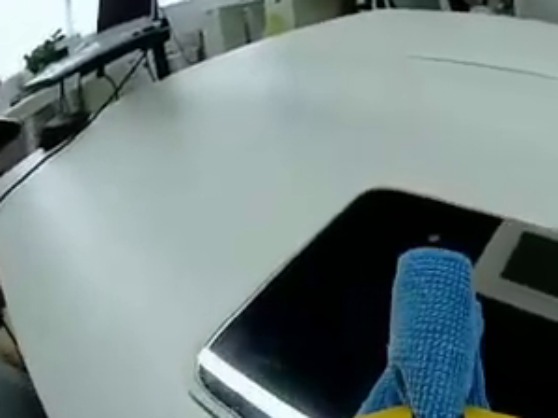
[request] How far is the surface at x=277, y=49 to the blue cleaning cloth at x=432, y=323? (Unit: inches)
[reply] The real-world distance between the surface at x=277, y=49 and the blue cleaning cloth at x=432, y=323 is approximately 29.5 inches.
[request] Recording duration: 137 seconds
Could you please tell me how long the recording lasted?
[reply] 137 seconds.
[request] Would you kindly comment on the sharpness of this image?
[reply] The image is rather soft and slightly blurry.
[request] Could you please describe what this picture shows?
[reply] A blue cloth held by a yellow-tipped gripper is over a shiny black, flat object with rounded corners on a white table, with a cluttered room in the background.
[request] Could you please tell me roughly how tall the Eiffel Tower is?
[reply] About 330 metres.
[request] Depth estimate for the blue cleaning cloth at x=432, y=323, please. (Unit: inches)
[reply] Relative to the camera, the blue cleaning cloth at x=432, y=323 sits at a depth of 4.0 inches.
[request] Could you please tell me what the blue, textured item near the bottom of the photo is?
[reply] A piece of cloth.
